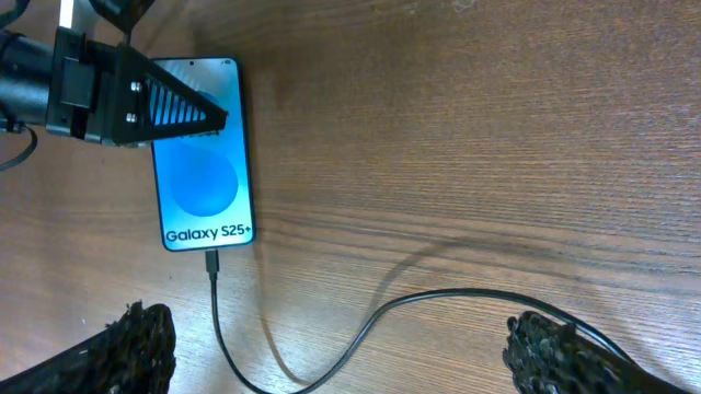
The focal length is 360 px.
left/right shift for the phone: 12.4 centimetres left
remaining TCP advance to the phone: 21.0 centimetres
